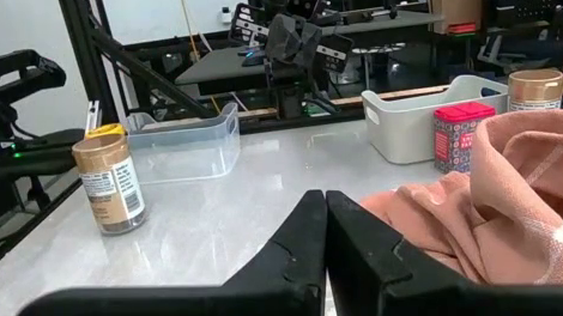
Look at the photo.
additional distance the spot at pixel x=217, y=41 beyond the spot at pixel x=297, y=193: 316.1 centimetres.
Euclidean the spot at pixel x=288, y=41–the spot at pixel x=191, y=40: 338.6 centimetres.
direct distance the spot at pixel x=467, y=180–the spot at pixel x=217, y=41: 356.4 centimetres.
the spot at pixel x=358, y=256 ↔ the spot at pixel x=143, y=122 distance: 69.0 centimetres.
